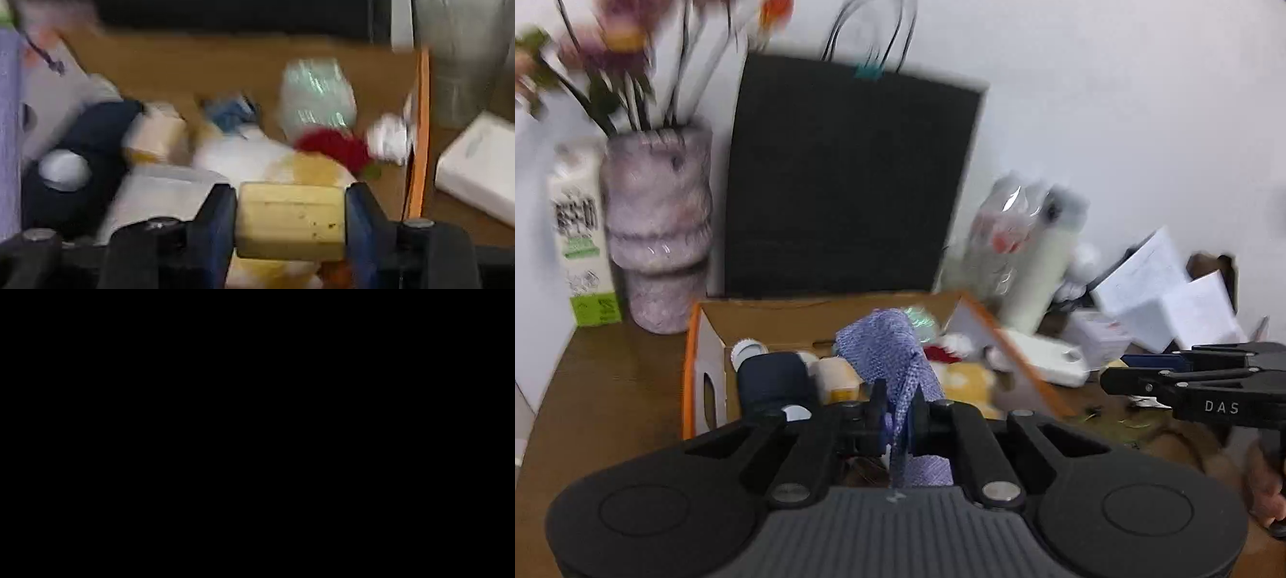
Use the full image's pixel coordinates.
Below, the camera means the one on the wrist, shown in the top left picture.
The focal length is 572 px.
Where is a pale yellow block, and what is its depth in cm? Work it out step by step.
Pixel: (290, 223)
Edges: (289, 260), (293, 184)
Apparent size = √((293 - 289)² + (260 - 184)²) = 76 px
Actual size ≈ 1.7 cm
Depth = focal length · actual size / apparent size = 572 · 1.7 / 76 = 12.8 cm
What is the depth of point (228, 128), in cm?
43.7
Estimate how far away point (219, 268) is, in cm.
9.7
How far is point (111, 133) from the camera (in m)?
0.420
